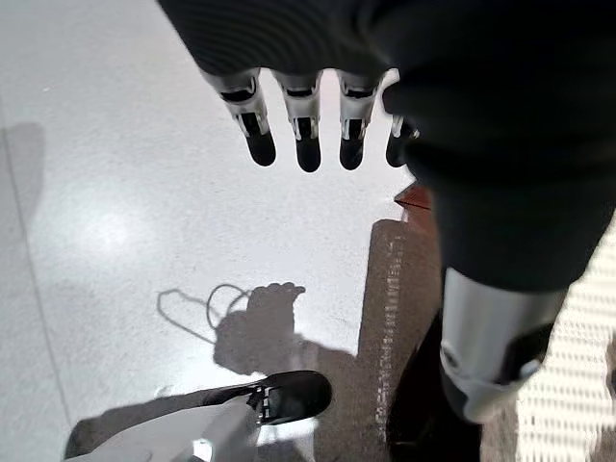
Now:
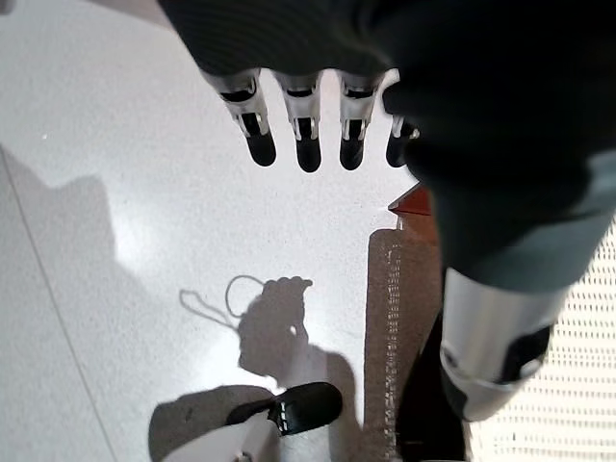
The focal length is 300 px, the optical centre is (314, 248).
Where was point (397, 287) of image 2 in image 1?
[398, 279]
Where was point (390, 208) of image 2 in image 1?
[395, 199]
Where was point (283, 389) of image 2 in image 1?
[268, 374]
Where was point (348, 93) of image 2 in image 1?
on the gripper
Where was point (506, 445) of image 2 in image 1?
[525, 430]
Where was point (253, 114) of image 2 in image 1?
on the gripper
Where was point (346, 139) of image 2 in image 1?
on the gripper
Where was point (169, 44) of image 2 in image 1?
hidden
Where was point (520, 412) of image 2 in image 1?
[539, 393]
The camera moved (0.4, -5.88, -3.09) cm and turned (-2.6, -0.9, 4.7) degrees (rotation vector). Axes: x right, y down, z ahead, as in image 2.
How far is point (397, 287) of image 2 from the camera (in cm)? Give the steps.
Match in image 1: (398, 279)
Lens distortion: small
Without the rotation = (398, 279) rotated by (2.6, 0.9, -4.7) degrees = (405, 258)
Parallax in y = 258 - 287 = -29 px
Pixels from centre = 258 - 248 = 10 px
Depth = (focal length × move down - pixels from centre × move ahead) / parallax = (300 × (-5.88) - 10 × (-3.09)) / (-29) = (-1764 - (-30.9)) / (-29) = -1733.1 / (-29) = 59.8 cm
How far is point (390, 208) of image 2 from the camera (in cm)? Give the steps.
Match in image 1: (395, 199)
Lens distortion: small
Without the rotation = (395, 199) rotated by (2.6, 0.9, -4.7) degrees = (396, 178)
Parallax in y = 178 - 208 = -30 px
Pixels from centre = 178 - 248 = -70 px
Depth = (focal length × move down - pixels from centre × move ahead) / parallax = (300 × (-5.88) - (-70) × (-3.09)) / (-30) = (-1764 - 216.3) / (-30) = -1980.3 / (-30) = 66.0 cm
